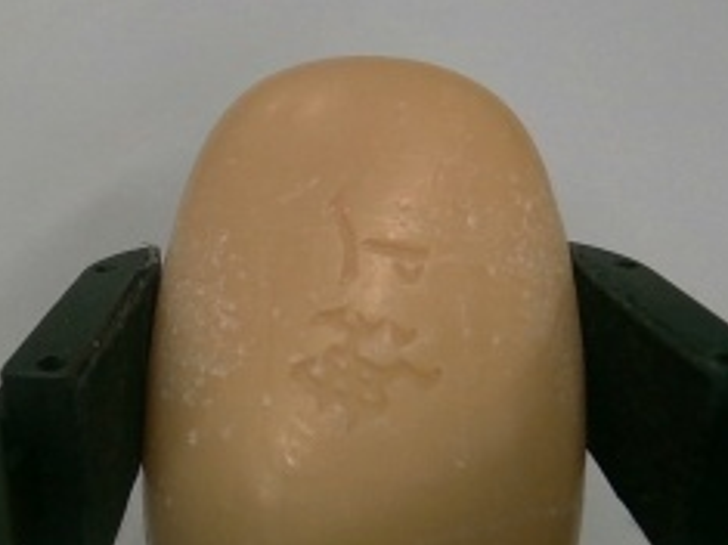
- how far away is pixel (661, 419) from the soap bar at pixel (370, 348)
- around 1.3in
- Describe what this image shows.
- A smooth, rounded tan object with worn markings and whitish specks sits between two dark gripper fingers against a plain grey surface.
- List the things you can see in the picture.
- A rounded tan object with markings on it, two dark gripper fingers and a plain grey background.
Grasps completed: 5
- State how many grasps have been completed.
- 5 grasps have been completed.
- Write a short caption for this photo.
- Embossed tan object between gripper fingers
